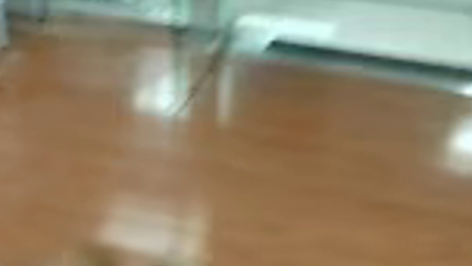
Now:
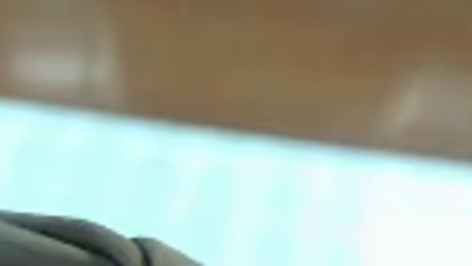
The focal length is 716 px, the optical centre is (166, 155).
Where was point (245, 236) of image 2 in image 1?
out of view
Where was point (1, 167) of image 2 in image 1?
out of view
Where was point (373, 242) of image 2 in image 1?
out of view
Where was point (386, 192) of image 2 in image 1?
out of view
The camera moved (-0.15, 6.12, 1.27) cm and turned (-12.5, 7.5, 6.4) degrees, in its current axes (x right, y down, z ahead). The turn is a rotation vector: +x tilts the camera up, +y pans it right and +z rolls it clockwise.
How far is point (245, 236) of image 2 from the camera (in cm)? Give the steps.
Same point in image 1: out of view, so can't triangulate
Depth ≈ 82.8 cm
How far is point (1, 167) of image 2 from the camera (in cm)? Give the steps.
Same point in image 1: out of view, so can't triangulate
Depth ≈ 90.7 cm
